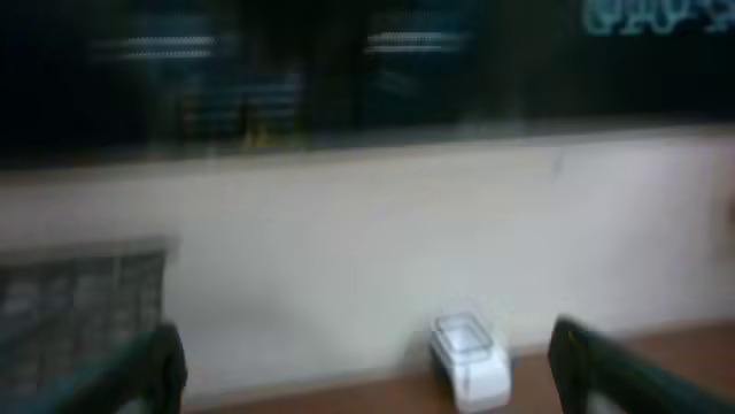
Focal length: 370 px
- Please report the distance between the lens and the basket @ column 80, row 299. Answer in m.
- About 0.436 m.
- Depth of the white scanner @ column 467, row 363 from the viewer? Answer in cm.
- About 58.0 cm.
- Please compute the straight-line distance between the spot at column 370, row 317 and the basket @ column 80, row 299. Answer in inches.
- About 16.2 in.
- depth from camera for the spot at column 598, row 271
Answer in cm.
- About 72.1 cm.
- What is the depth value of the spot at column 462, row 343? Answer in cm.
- About 62.7 cm.
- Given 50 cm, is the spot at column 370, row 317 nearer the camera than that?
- No.
